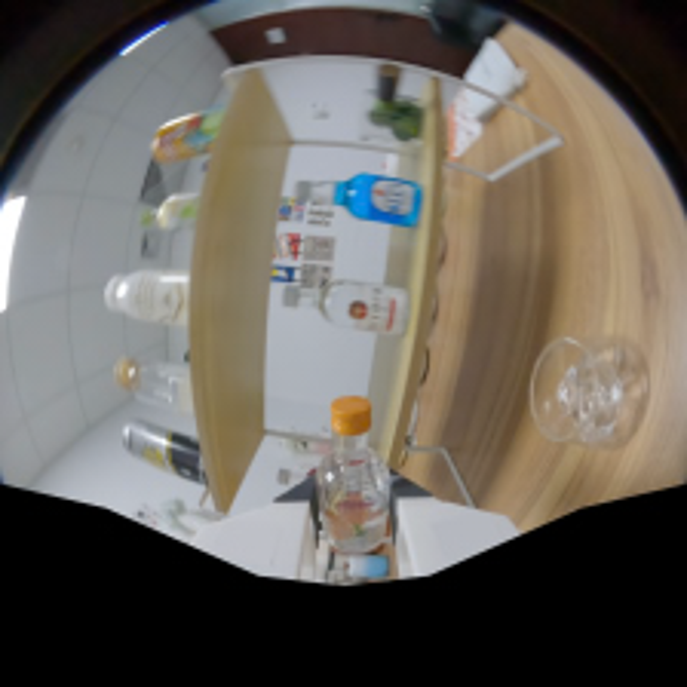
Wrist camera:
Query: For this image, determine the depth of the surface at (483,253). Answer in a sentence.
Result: It's about 14.8 inches away.
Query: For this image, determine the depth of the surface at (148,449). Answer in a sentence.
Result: It's about 9.2 inches away.
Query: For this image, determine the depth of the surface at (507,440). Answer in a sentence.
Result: It's about 10.2 inches away.
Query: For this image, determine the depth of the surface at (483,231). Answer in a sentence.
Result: It's about 14.7 inches away.
